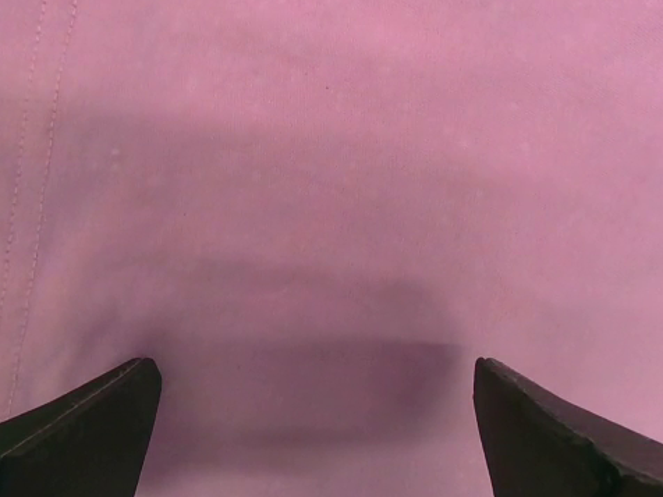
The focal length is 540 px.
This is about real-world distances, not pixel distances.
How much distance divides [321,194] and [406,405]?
69mm

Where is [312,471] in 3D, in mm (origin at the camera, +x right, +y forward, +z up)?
(-6, 162, -68)

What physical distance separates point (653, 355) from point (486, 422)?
78 millimetres

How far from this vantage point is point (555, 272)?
0.16 m

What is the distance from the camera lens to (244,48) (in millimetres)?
143

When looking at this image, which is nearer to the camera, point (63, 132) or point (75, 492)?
point (75, 492)

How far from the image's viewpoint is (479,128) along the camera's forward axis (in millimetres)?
154

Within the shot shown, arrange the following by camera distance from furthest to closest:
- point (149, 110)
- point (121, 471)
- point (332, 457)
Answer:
point (332, 457)
point (149, 110)
point (121, 471)

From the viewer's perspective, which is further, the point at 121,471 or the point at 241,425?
the point at 241,425

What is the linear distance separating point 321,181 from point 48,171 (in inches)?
2.77

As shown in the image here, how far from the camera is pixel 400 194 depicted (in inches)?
6.05

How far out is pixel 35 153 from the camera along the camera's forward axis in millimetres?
140

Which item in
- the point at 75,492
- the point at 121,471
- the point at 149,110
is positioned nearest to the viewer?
the point at 75,492

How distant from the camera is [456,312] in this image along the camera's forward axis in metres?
0.16

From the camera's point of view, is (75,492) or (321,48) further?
(321,48)

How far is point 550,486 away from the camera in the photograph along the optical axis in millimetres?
92

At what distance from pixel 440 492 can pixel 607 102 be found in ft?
0.42

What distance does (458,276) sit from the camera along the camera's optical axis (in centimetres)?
15.9

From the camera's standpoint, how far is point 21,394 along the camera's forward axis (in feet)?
0.48

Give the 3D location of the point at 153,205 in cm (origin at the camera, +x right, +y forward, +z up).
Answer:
(-4.7, 14.5, 1.1)

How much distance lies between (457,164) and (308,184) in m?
0.04

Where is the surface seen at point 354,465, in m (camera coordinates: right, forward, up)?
(0.007, 0.163, -0.067)
